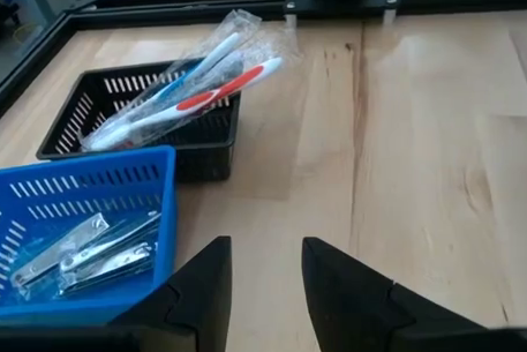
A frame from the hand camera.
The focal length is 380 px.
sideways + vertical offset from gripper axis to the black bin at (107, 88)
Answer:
13.1 centimetres to the left and 2.7 centimetres up
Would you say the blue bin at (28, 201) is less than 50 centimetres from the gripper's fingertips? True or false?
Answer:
True
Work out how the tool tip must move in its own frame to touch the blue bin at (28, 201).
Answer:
17.5 centimetres to the left, 5.2 centimetres down and 17.7 centimetres forward
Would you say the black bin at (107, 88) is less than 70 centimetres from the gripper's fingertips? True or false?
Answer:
True
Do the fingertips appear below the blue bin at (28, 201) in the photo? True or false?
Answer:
True
